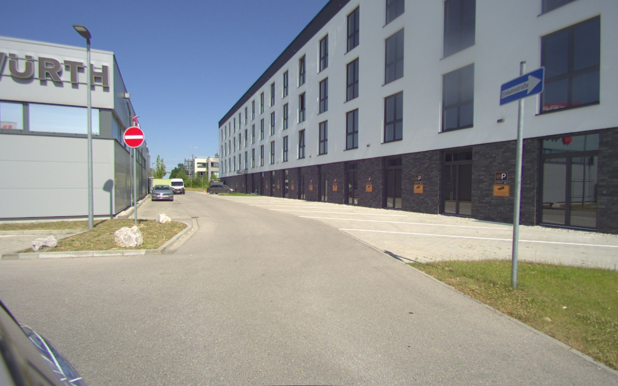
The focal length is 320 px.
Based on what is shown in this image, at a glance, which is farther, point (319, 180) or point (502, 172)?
point (319, 180)

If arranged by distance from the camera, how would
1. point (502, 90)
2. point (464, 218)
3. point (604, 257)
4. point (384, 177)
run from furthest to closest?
point (384, 177)
point (464, 218)
point (604, 257)
point (502, 90)

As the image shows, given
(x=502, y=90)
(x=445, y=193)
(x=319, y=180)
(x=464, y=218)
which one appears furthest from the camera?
(x=319, y=180)

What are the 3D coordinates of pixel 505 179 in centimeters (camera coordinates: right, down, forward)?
(725, -43, 1159)

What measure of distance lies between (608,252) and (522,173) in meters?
5.43

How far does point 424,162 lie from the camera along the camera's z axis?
15.1 meters

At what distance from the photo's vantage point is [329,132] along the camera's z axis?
23530mm

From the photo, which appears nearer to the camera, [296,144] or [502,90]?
[502,90]

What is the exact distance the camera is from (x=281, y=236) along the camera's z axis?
8605 mm

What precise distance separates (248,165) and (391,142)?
30642mm

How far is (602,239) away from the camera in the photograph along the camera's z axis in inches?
304

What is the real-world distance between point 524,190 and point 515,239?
429cm

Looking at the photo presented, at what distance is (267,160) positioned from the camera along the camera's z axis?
37318 millimetres

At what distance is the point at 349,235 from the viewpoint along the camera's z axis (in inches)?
340

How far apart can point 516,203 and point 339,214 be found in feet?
22.2

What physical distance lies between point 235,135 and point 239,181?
25.8ft

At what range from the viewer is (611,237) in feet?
26.0

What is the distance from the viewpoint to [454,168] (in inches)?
563

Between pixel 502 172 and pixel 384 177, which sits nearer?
pixel 502 172

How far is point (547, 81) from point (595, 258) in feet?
13.2

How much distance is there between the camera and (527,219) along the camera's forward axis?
10.9 metres

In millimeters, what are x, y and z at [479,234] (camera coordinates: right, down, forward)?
(4649, 1096, 8521)

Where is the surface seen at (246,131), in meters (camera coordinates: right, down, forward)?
(-8.28, -8.37, 46.04)
